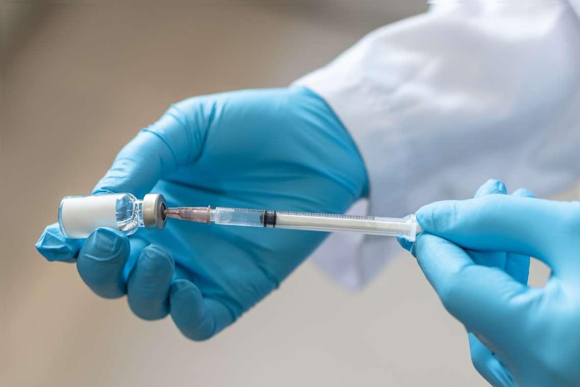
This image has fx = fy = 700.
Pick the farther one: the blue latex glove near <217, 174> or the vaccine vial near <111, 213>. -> the blue latex glove
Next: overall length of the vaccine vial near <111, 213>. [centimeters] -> around 3.7 cm
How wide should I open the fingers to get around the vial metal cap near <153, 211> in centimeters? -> around 1.2 cm
